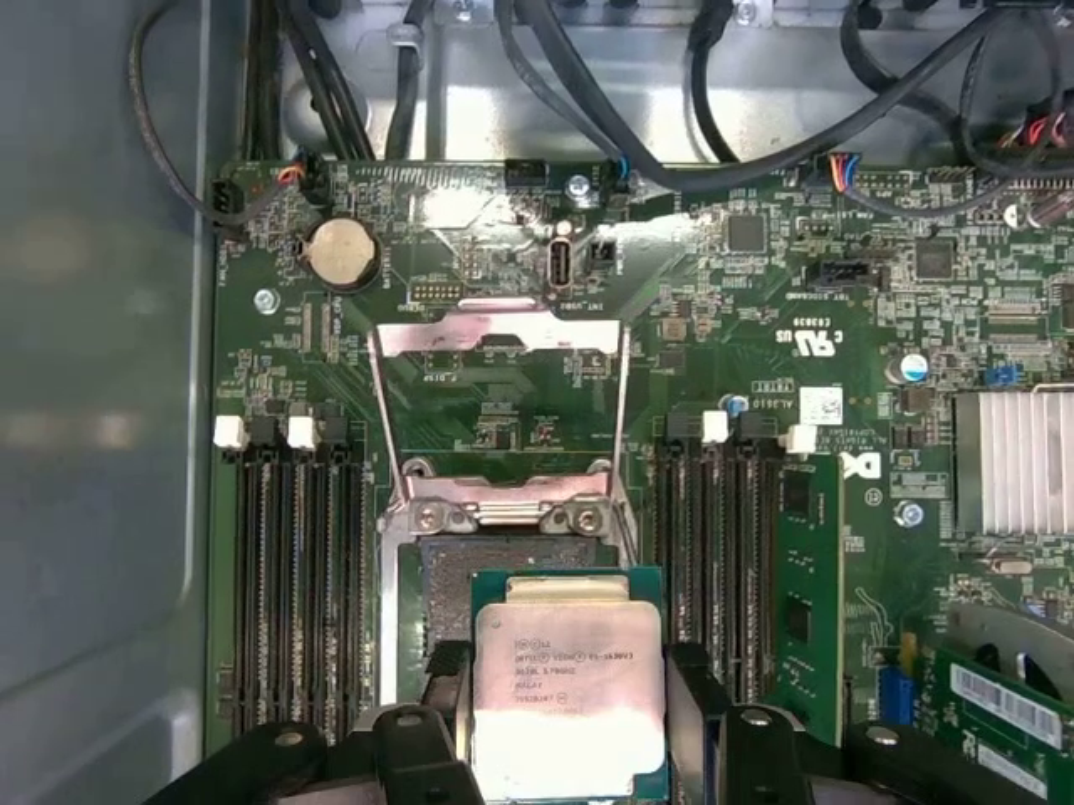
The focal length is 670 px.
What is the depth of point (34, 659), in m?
0.133
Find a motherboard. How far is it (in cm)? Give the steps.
Position in the image: (769, 376)
Endpoints: (215, 456), (1061, 456)
Size in the image = 1061 - 215 = 846 px
Physical size ~ 24.3 cm
Depth = focal length * physical size / size in the image = 670 * 24.3 / 846 = 19.2 cm
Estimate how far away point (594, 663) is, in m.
0.152
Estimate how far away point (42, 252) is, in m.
0.134
